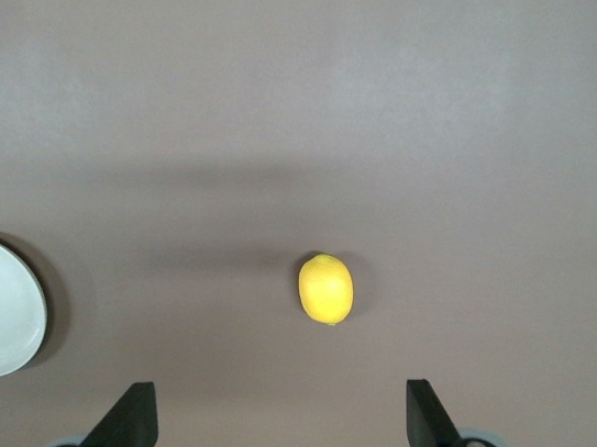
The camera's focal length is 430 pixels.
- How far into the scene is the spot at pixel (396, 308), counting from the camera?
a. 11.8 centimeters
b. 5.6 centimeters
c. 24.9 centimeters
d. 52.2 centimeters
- d. 52.2 centimeters
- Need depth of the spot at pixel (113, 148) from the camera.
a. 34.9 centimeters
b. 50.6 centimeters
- b. 50.6 centimeters
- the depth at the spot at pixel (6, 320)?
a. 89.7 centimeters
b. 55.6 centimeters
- b. 55.6 centimeters
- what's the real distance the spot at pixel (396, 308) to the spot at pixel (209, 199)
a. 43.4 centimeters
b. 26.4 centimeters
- b. 26.4 centimeters
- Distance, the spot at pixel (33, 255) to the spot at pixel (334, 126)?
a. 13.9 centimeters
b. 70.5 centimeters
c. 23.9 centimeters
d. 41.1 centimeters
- d. 41.1 centimeters
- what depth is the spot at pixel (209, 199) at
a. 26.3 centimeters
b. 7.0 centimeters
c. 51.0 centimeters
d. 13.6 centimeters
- c. 51.0 centimeters
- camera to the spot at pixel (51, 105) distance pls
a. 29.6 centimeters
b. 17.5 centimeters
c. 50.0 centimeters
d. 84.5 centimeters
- c. 50.0 centimeters
